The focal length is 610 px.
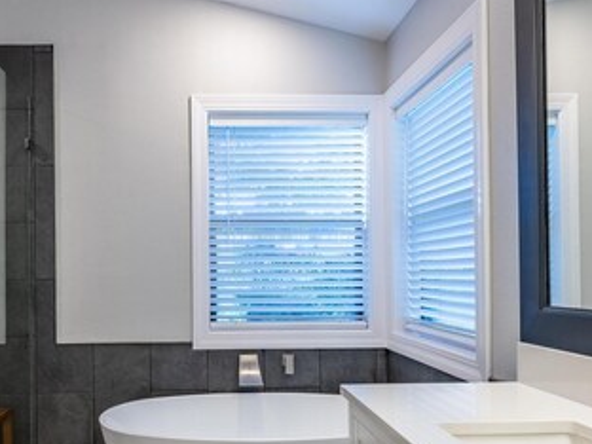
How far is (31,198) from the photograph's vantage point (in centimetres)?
308

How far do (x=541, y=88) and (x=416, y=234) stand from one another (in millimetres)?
1254

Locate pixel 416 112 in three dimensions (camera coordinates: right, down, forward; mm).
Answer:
(561, -509, 3040)

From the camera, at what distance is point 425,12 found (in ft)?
9.32

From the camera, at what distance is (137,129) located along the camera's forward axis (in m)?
3.22

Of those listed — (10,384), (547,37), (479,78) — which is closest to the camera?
(547,37)

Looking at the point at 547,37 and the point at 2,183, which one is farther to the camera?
the point at 2,183

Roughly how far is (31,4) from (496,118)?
2.44 metres

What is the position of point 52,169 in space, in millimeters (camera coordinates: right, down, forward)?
(-1285, -271, 3123)

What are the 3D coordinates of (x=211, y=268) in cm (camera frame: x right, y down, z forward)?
(-46, 26, 325)

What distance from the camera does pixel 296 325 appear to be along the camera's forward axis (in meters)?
3.29

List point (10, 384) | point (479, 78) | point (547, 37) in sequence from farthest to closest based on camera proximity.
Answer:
point (10, 384), point (479, 78), point (547, 37)

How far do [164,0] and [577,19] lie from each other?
7.23 feet

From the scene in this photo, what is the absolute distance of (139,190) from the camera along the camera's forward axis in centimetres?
319

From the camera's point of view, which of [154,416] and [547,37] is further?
[154,416]

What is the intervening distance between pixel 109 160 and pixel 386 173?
1.47 meters

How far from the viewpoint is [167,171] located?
10.6 feet

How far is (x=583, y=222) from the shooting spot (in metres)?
1.71

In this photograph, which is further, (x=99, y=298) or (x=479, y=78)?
(x=99, y=298)

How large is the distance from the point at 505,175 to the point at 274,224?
4.89 ft

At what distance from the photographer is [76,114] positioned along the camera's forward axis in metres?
3.18

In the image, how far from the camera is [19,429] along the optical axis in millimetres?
2882

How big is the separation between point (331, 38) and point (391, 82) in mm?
413
